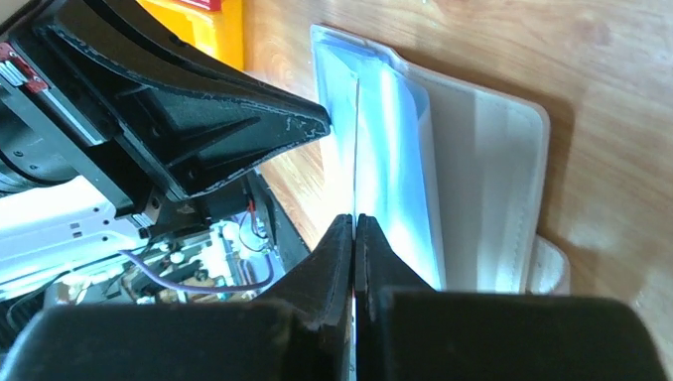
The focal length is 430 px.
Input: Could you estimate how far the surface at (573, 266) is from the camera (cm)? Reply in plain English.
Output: Along the camera's viewing axis, the surface at (573, 266) is 11.7 cm out.
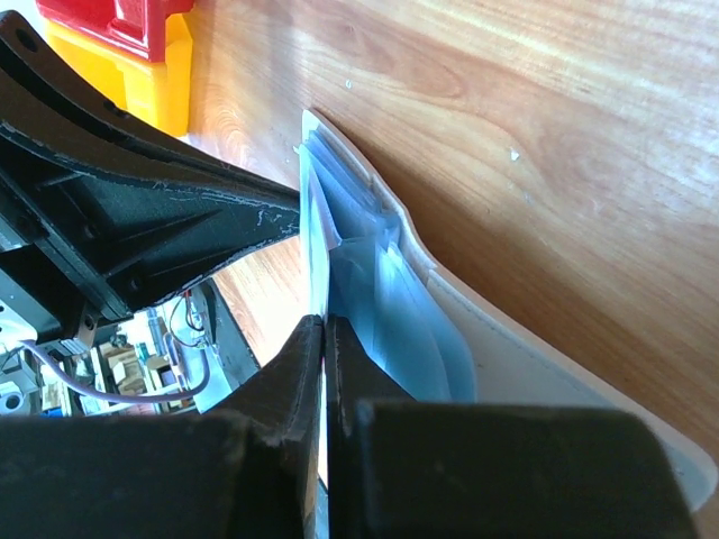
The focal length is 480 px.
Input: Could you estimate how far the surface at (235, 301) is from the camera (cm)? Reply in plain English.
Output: Along the camera's viewing axis, the surface at (235, 301) is 38.9 cm out.
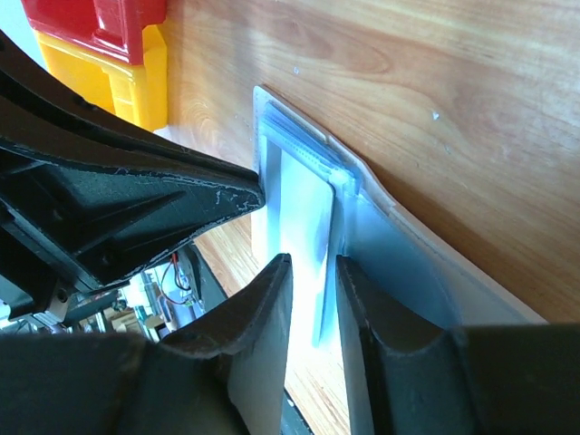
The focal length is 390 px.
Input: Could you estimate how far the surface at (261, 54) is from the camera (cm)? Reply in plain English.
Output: Along the camera's viewing axis, the surface at (261, 54) is 16.9 cm out.
